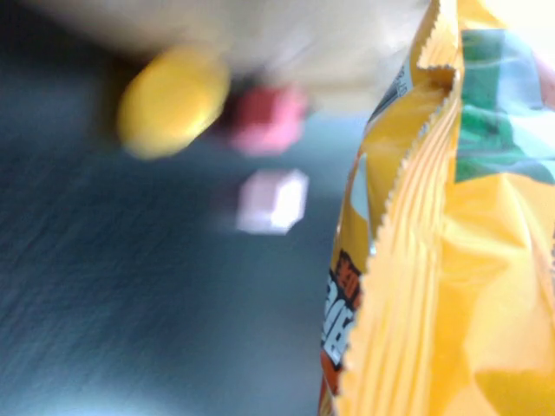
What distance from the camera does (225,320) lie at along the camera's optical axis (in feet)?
1.40

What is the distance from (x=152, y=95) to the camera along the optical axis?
13.09 inches

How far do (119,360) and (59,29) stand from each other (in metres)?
0.19

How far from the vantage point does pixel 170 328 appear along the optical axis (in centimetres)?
35.7

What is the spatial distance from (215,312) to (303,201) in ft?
0.70

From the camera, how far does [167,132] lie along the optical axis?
0.34 metres

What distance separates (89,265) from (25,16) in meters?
0.13

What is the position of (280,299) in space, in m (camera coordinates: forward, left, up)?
(0.526, -0.006, -0.085)

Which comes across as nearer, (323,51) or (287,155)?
(323,51)

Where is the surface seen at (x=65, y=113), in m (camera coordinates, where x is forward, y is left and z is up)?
(0.272, 0.108, 0.053)

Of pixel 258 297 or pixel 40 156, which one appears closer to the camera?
pixel 40 156

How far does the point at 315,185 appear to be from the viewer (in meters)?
0.63

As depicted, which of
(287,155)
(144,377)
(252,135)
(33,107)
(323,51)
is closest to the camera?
(33,107)

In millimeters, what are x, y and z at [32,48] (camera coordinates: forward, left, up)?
(253, 116, 80)

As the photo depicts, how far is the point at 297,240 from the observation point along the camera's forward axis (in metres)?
0.57

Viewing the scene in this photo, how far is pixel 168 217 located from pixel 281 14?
0.16 metres

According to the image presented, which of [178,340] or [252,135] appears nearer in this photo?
[178,340]

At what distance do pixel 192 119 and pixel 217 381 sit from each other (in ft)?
0.67

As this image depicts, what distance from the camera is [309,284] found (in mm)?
601

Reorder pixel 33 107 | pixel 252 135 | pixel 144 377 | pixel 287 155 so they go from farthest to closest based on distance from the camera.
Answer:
pixel 287 155
pixel 252 135
pixel 144 377
pixel 33 107

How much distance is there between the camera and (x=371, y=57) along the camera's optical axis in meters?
0.41

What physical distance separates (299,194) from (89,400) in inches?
13.03

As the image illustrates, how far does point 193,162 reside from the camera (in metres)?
0.39
